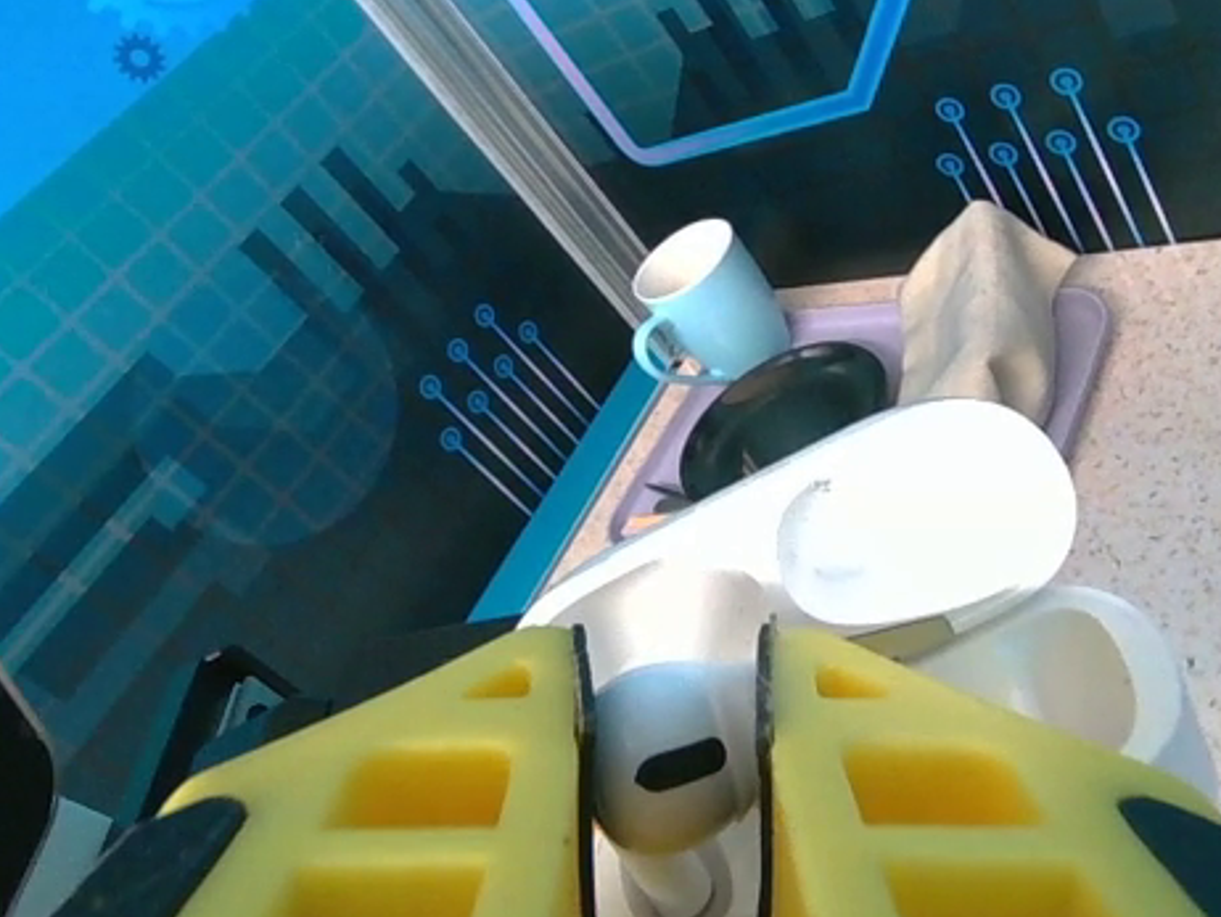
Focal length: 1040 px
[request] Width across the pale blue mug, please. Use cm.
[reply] 10.4
